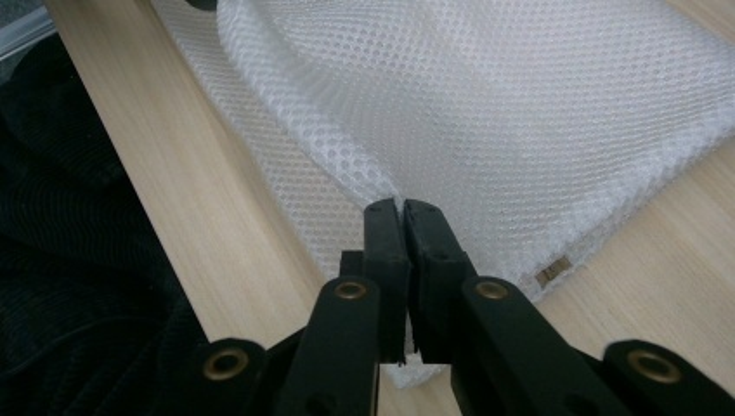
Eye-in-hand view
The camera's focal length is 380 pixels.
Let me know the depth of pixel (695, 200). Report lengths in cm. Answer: That's 15.8 cm.
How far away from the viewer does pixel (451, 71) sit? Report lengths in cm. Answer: 16.7 cm from the camera.
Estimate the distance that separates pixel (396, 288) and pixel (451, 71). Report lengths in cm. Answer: I get 12.6 cm.
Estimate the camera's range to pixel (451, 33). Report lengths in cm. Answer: It's 17.5 cm away.
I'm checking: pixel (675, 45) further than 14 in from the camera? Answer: No.
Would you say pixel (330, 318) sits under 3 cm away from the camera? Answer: No.
